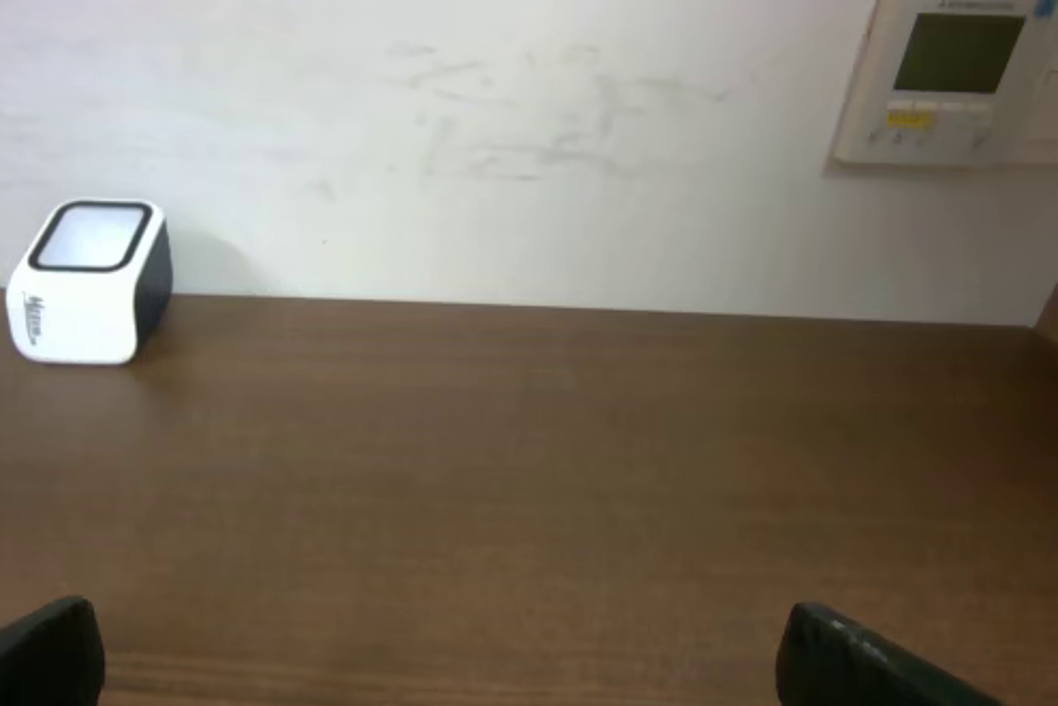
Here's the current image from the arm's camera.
Since the scanner seen at (x=90, y=279) won't move, the wall panel seen at (x=965, y=78) must go to the left in the image to meet it.
Along the image's vertical axis, the scanner seen at (x=90, y=279) is displaced from the wall panel seen at (x=965, y=78) in this direction: down.
